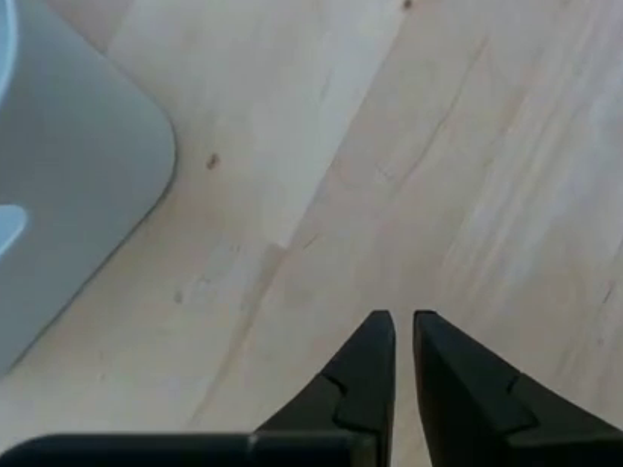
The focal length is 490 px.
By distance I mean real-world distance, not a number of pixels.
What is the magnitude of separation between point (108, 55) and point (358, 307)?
0.414 ft

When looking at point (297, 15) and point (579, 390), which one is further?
point (297, 15)

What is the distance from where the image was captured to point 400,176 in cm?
15.7

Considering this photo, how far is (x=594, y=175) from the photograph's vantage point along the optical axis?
0.14m

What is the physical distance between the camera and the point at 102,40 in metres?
0.18

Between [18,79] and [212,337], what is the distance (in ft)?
0.31

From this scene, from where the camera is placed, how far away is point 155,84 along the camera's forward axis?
178 mm

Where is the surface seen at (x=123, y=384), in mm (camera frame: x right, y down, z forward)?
(-63, 51, 169)

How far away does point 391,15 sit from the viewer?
0.535ft

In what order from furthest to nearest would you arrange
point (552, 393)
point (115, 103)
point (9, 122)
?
point (115, 103) > point (9, 122) > point (552, 393)

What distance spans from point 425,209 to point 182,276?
8.3 centimetres

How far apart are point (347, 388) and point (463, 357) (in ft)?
0.07

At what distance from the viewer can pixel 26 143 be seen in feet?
0.35

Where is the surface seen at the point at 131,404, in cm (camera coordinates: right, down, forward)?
(-6.0, 5.7, 16.8)

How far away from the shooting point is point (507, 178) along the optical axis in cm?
15.1

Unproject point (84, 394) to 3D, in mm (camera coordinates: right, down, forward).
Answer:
(-76, 55, 171)

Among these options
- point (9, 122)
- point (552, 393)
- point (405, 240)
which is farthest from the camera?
point (405, 240)

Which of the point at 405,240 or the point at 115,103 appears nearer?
the point at 115,103

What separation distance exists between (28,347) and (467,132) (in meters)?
0.17

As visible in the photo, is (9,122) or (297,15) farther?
(297,15)

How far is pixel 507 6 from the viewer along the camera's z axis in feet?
0.51

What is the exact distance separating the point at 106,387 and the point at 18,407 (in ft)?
0.11

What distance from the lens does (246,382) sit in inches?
6.33
